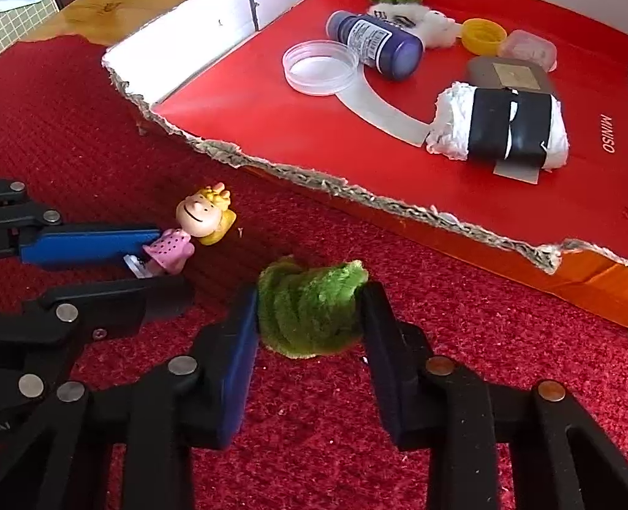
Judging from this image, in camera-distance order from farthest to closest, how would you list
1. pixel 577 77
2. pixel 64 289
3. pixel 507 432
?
pixel 577 77
pixel 64 289
pixel 507 432

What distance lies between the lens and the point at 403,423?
7.1cm

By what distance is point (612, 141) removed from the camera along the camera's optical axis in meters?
0.15

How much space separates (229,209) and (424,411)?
10.6cm

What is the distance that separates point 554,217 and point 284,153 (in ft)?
0.39

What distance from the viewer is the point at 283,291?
0.11m

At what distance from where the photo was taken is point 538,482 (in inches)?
2.10

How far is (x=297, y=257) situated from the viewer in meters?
0.14

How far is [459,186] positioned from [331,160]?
0.180 ft

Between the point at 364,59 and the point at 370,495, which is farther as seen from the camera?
the point at 364,59

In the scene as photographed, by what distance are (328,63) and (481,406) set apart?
0.18 metres

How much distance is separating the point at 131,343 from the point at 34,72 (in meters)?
0.31

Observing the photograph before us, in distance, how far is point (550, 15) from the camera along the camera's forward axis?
182mm

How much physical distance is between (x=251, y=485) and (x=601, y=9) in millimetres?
316

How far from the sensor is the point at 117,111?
20.0cm

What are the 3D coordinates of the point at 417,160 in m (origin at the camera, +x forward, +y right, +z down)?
(0.153, 0.044, -0.040)

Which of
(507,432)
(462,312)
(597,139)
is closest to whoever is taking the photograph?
(507,432)

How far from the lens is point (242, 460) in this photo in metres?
0.11

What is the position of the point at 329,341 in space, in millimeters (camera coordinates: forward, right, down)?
(107, 4, 25)

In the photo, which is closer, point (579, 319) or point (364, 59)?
point (579, 319)

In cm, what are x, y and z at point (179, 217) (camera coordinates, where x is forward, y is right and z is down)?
(13.6, -5.0, -1.3)

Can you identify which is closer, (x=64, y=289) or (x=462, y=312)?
(x=64, y=289)

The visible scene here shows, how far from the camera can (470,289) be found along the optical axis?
12.8 cm
